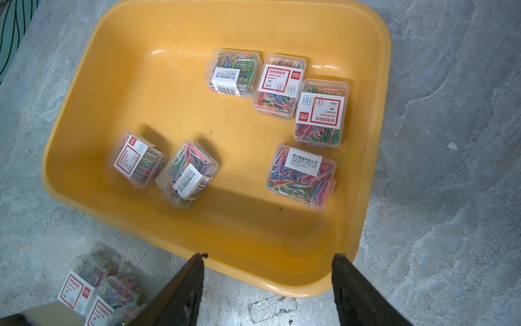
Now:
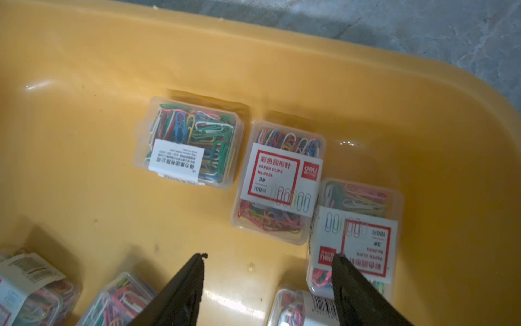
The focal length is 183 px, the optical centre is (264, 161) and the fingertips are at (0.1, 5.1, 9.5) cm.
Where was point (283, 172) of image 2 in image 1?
[281, 76]
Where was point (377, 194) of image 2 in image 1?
[335, 88]
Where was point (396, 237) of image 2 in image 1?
[343, 105]
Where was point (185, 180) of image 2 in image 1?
[229, 88]
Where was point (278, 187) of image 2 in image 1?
[278, 84]
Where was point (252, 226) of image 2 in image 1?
[264, 107]
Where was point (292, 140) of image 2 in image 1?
[288, 63]
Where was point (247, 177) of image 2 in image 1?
[261, 80]
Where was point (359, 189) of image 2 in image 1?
[325, 87]
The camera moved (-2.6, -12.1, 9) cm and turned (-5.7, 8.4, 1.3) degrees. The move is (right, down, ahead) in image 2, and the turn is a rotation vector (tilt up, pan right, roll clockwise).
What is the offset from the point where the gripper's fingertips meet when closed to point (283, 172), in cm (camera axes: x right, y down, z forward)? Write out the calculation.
Match in image 1: (281, 76)
Lens distortion: small, but non-square pixels can throw off triangulation
Depth by eye ≈ 11.7 cm
Right of the camera = (x − centre x) × depth ÷ focal length = (283 − 264) × 11.7 ÷ 183 = 1.2 cm
Down from the camera = (y − centre y) × depth ÷ focal length = (172 − 161) × 11.7 ÷ 183 = 0.7 cm
From the fingertips = (right, down, depth) − fingertips = (1.2, 0.7, 11.7) − (0.1, 5.1, 9.5) = (1.1, -4.4, 2.2) cm
Between the fingers? no
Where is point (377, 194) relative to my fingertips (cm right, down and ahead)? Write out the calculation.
Match in image 1: (335, 88)
Lens distortion: small, but non-square pixels can throw off triangulation
Depth by eye ≈ 11.8 cm
Right of the camera = (x − centre x) × depth ÷ focal length = (377 − 264) × 11.8 ÷ 183 = 7.3 cm
Down from the camera = (y − centre y) × depth ÷ focal length = (194 − 161) × 11.8 ÷ 183 = 2.1 cm
From the fingertips = (right, down, depth) − fingertips = (7.3, 2.1, 11.8) − (0.1, 5.1, 9.5) = (7.2, -3.0, 2.3) cm
Between the fingers? no
